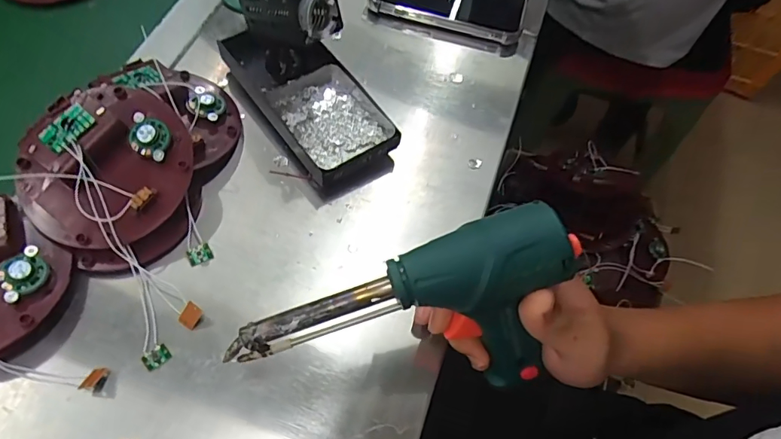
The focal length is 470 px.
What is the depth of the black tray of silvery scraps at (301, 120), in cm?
39.3
